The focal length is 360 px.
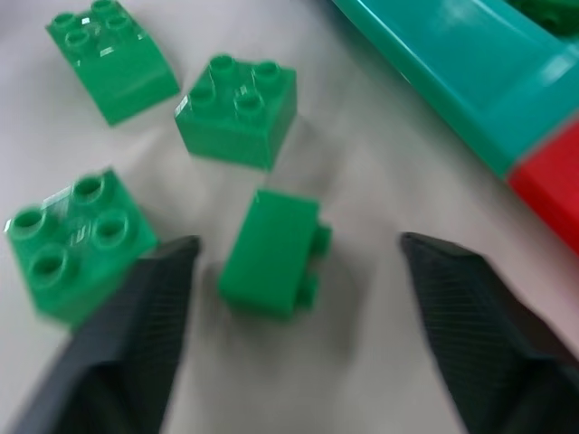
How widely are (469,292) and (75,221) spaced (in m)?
0.096

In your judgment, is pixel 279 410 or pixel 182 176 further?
pixel 182 176

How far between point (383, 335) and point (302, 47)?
12.5 centimetres

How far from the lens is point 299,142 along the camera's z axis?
13.2 cm

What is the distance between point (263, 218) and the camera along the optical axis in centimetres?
9.8

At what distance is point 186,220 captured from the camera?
11.8 cm

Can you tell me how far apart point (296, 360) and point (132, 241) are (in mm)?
52

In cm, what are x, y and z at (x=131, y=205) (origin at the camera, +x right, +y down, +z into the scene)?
(-4.2, -0.3, 9.7)

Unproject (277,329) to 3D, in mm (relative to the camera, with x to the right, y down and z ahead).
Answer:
(-2, 31, 98)

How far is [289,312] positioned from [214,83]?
0.257ft

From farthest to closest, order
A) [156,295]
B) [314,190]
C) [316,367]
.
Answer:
[314,190]
[316,367]
[156,295]

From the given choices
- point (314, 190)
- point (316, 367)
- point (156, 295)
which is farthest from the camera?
point (314, 190)

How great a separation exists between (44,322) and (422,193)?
12.3 centimetres

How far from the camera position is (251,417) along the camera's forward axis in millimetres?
87

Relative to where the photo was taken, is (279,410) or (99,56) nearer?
(279,410)

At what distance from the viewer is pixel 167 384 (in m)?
0.073

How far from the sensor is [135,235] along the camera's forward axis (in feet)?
0.302

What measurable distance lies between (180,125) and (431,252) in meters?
0.085

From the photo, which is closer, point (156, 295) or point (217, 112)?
point (156, 295)

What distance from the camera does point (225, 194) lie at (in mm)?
122

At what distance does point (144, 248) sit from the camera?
91 mm

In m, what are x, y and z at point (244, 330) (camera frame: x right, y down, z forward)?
(-0.011, 0.032, 0.098)

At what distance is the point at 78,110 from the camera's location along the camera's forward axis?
148mm
